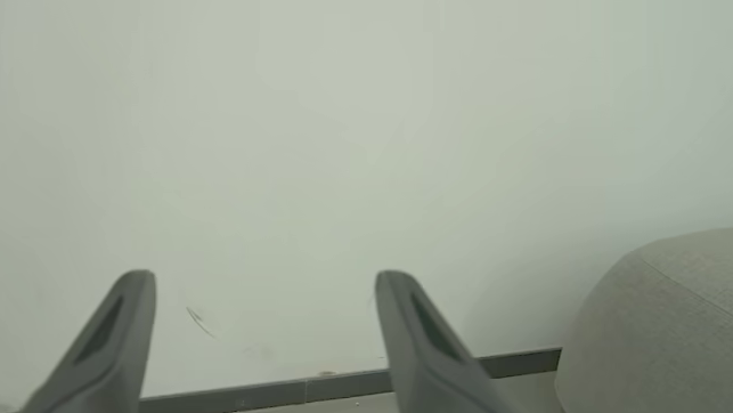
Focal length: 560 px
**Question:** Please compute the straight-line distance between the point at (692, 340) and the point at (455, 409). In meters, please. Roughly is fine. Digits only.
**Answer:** 0.62

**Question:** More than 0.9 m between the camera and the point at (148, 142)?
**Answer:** No

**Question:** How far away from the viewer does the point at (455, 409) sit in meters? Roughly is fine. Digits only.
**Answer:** 0.08

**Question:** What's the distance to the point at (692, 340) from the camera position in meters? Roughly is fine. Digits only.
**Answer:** 0.60

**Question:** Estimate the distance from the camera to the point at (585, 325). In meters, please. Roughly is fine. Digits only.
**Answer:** 0.74

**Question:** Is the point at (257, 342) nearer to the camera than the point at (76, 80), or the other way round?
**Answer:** point at (76, 80)

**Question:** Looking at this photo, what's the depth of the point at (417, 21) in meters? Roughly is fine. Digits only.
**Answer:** 0.75

